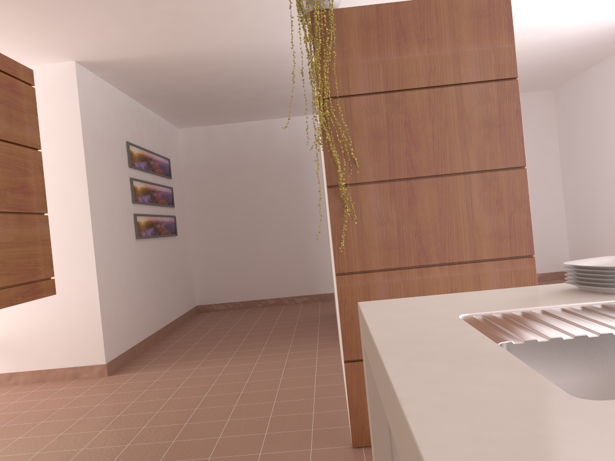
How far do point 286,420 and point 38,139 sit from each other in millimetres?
1995

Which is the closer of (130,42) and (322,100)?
(322,100)

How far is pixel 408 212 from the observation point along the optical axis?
241cm

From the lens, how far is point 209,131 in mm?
7170

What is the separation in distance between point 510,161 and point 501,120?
0.19 meters

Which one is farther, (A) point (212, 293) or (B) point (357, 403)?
(A) point (212, 293)

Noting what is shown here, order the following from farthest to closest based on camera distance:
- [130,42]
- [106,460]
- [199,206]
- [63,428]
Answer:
1. [199,206]
2. [130,42]
3. [63,428]
4. [106,460]

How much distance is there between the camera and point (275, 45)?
14.0 ft

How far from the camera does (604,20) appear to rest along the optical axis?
14.6ft

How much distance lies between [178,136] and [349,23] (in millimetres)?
5095

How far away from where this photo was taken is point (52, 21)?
341 cm

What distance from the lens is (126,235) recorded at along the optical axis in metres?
4.91

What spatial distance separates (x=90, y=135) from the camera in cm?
434

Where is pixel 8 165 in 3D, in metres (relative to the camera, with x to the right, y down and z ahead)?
(-1.41, -0.31, 2.51)

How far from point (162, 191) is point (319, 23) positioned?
4150 millimetres

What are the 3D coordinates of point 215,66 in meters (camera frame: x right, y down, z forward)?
(-0.80, -1.44, 4.67)

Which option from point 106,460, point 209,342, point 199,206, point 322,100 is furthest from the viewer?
point 199,206

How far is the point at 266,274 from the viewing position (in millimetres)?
7173

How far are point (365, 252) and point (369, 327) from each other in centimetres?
125

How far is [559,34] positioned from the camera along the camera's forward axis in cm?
471

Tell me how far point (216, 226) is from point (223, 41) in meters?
3.47

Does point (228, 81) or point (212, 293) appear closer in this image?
point (228, 81)

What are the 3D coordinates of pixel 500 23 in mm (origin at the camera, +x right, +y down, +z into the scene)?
(864, -929, 2384)
